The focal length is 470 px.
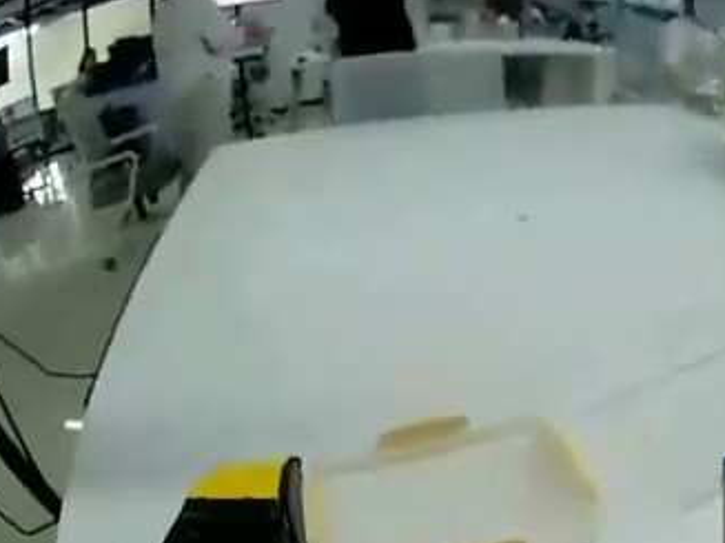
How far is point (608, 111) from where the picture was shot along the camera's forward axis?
3.475 feet

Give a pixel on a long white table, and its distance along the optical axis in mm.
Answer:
(524, 262), 487 mm

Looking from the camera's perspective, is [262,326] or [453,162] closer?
[262,326]

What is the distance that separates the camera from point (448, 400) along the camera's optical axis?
0.342 meters

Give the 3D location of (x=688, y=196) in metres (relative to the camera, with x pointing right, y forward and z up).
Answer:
(0.481, 0.577, 0.113)

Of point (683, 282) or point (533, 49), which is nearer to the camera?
point (683, 282)

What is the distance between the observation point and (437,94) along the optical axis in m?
1.071

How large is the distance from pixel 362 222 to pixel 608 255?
1.033ft

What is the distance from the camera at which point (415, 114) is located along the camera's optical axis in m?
1.085

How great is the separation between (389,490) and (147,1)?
4692mm

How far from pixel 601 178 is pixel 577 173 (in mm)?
42

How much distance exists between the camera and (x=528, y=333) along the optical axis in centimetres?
38.8

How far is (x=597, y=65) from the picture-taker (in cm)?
249.0

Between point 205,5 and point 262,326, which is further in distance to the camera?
point 205,5

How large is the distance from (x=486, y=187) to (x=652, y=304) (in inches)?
13.53

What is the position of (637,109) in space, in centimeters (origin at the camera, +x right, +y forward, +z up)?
(73.3, 107.8, 45.2)

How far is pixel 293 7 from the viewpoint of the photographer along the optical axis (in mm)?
3613

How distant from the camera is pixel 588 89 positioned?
2641mm

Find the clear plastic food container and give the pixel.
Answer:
(451, 510)
